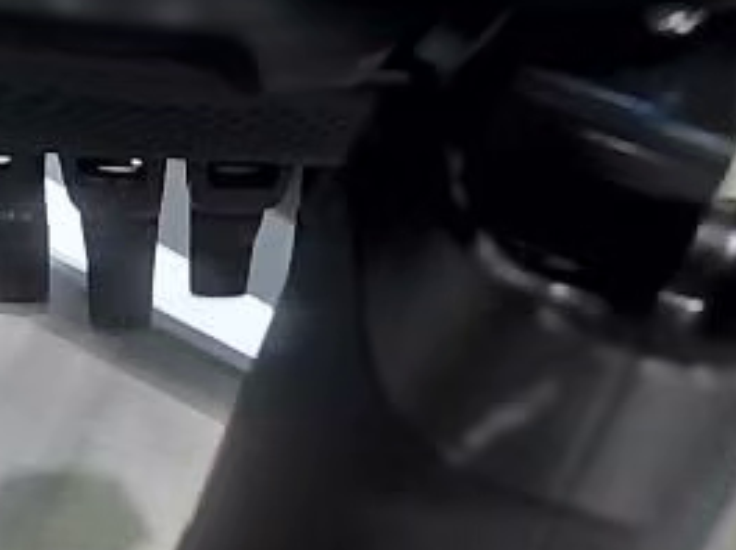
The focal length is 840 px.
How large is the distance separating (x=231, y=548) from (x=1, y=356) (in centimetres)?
53.7

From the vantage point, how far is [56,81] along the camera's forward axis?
6.4cm

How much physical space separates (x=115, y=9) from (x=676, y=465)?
49 millimetres

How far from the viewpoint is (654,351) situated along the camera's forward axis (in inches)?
2.29

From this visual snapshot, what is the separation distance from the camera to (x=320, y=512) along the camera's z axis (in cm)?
6.8

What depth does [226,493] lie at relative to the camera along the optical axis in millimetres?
76

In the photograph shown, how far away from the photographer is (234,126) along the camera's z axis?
0.073 m

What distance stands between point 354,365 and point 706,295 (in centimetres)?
2.4

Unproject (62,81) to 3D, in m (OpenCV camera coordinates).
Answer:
(-0.024, -0.015, 0.064)

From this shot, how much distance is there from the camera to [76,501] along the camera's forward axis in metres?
0.546

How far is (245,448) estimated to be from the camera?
7.4 centimetres

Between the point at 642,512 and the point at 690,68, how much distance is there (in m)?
0.032

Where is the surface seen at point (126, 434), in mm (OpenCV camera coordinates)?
(-173, 115, 582)

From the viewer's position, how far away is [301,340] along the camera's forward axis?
0.070 m

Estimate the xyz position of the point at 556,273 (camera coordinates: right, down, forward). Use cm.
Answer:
(1.3, 0.0, 6.2)

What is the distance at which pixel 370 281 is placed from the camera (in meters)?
0.064
